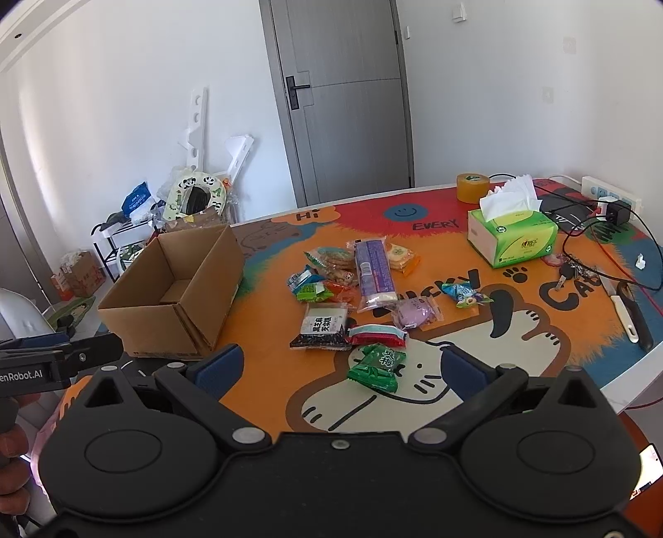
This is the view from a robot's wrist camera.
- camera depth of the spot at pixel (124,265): 166 centimetres.
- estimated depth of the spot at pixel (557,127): 67 centimetres.
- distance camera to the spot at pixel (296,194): 206 centimetres.
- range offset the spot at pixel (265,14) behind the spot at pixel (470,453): 132 centimetres.
